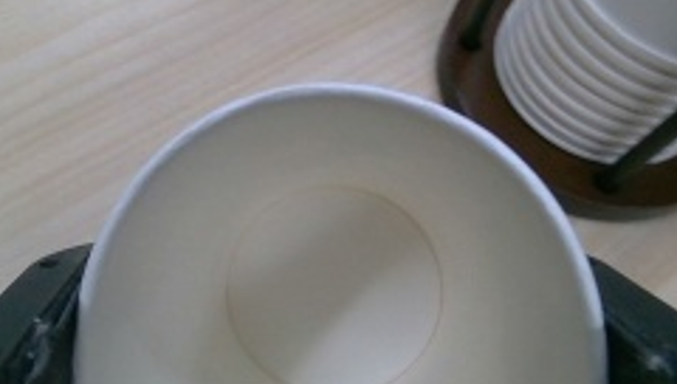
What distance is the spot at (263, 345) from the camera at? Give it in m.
Maybe 0.124 m.

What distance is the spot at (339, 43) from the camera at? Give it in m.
Maybe 0.228 m.

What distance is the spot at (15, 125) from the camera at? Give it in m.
Maybe 0.193 m.

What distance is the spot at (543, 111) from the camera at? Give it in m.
Maybe 0.203 m.

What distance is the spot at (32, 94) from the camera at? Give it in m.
Maybe 0.199 m.

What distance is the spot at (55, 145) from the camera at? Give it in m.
Maybe 0.192 m.

